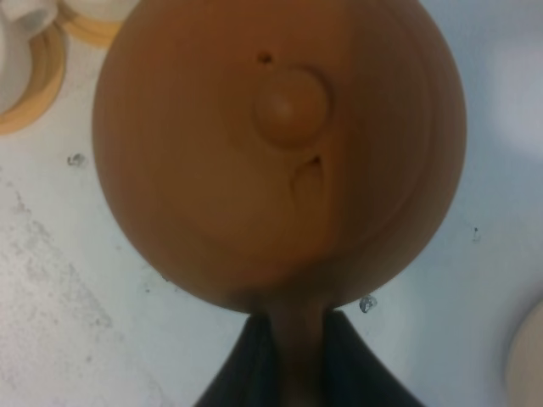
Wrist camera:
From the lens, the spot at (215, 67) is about 5.5 inches away.
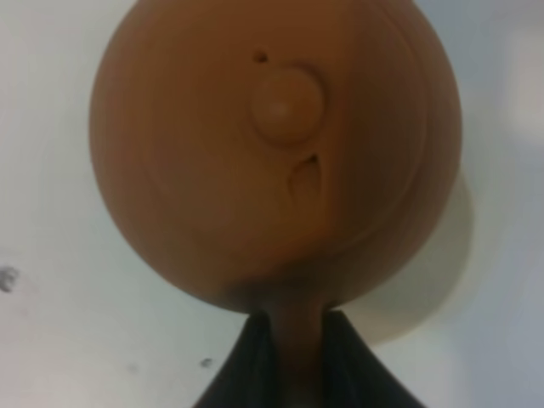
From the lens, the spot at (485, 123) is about 8.8 inches away.
